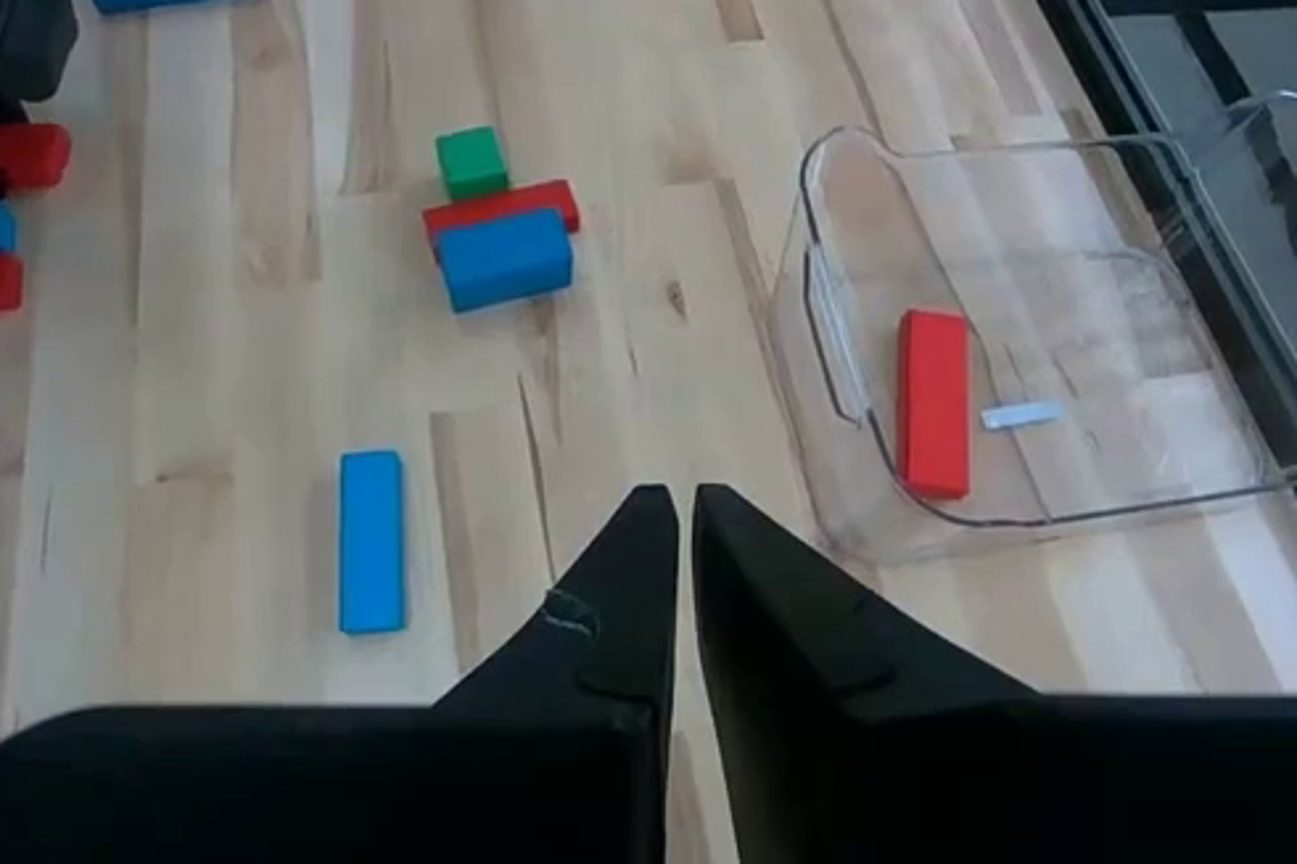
Left/right direction to push the blue block @ <505, 257> to the red block @ <933, 405>: right.
The blue block @ <505, 257> is the target; the vertical direction the red block @ <933, 405> needs to travel in the image is up.
The translation of the green block @ <471, 154> that puts it where the red block @ <933, 405> is, in camera coordinates, is 21.8 cm right, 12.3 cm down and 2.8 cm back.
